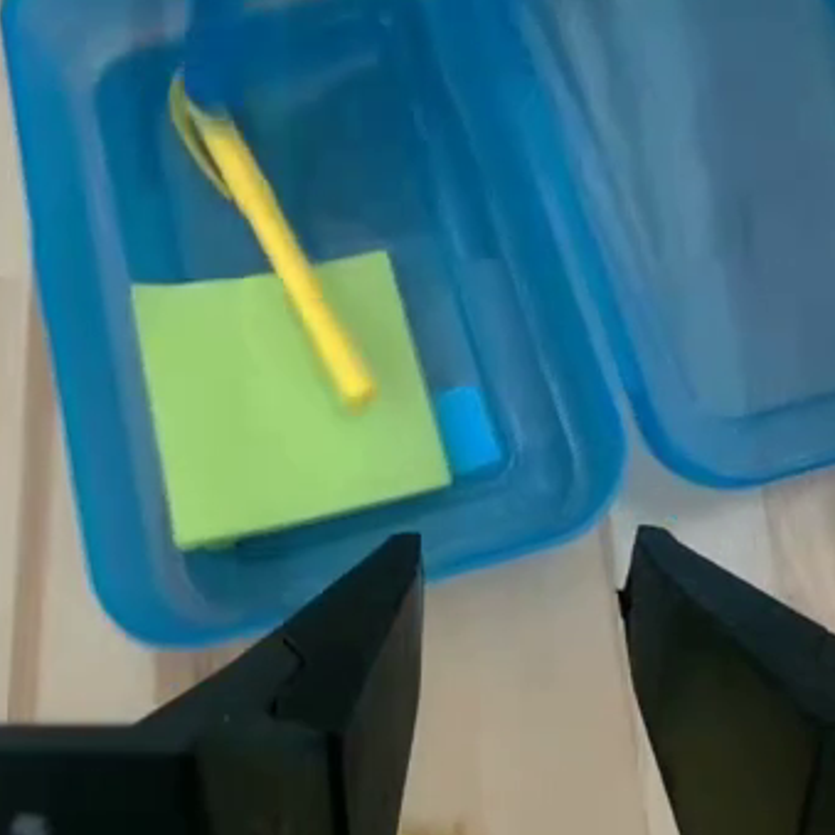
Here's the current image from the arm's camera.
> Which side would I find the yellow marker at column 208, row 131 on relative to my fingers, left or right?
left
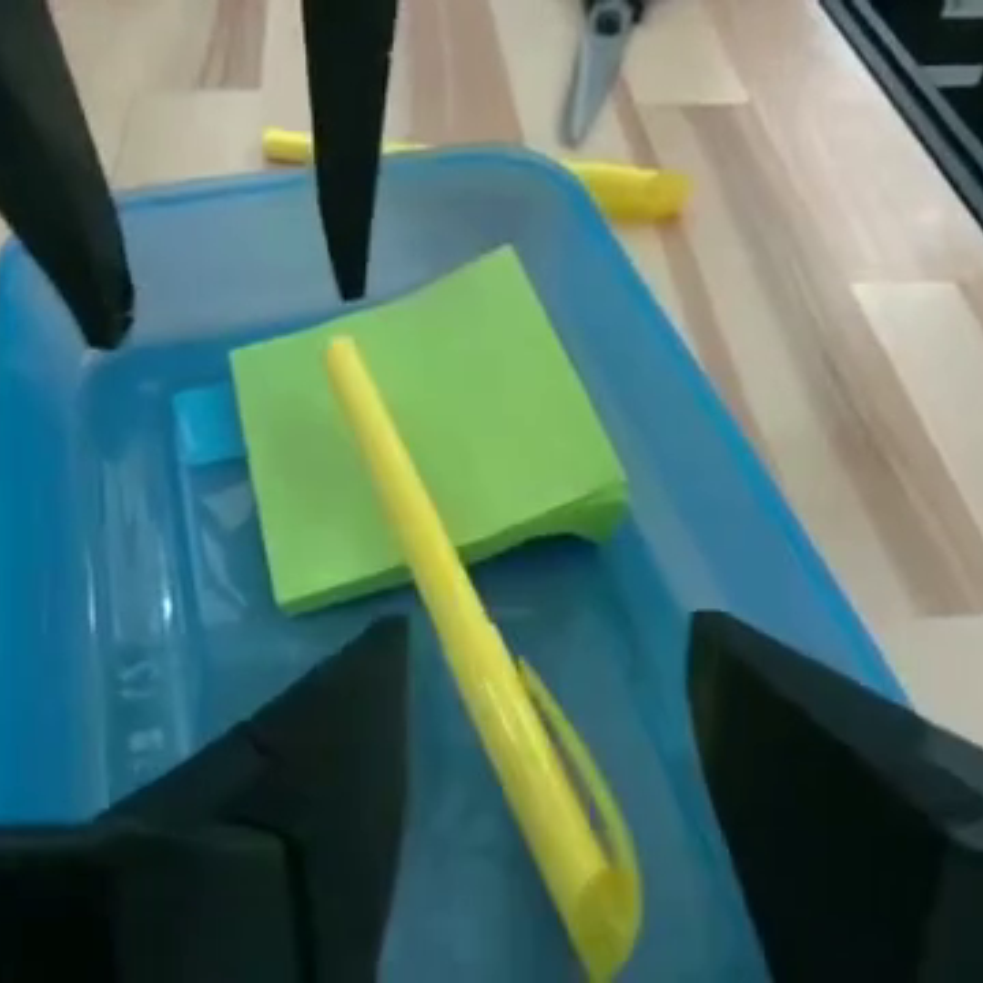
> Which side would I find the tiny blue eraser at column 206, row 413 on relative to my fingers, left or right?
left
